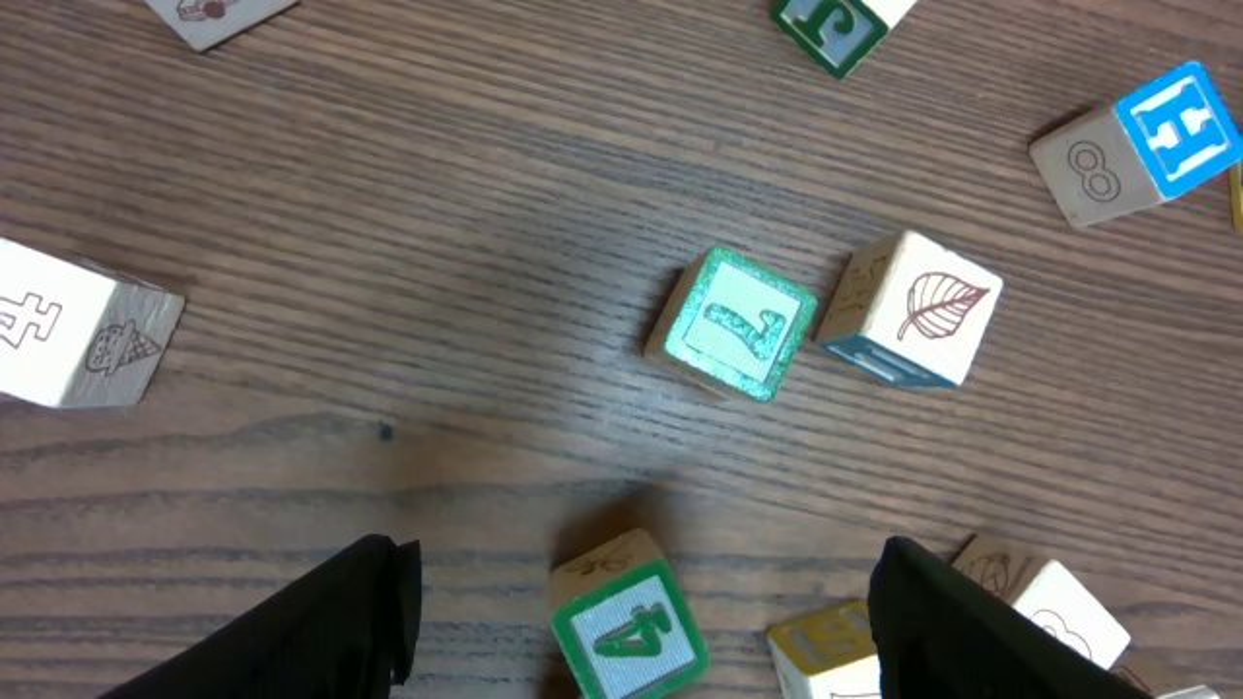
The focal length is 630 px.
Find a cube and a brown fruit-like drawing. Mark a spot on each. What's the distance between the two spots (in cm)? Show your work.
Cube: at (917, 294), depth ≈ 15.7 cm
Brown fruit-like drawing: at (123, 346), depth ≈ 14.8 cm
Gap in the image plane ≈ 19.2 cm
Depth gap = 15.7 - 14.8 = 0.9 cm
Distance = sqrt(gap in the image plane^2 + depth gap^2) = sqrt(19.2^2 + 0.9^2) = 19.2 cm
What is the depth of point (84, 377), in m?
0.14
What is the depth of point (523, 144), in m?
0.18
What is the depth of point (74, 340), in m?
0.14
